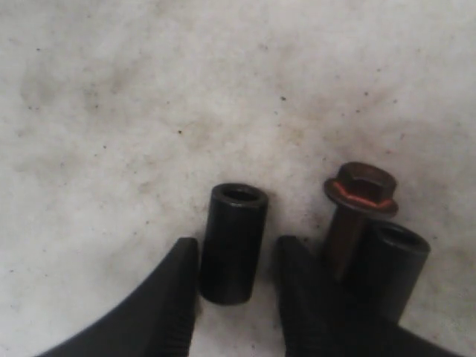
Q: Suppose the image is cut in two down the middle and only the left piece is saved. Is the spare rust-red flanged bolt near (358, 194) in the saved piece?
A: no
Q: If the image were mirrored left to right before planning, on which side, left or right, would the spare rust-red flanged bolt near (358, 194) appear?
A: left
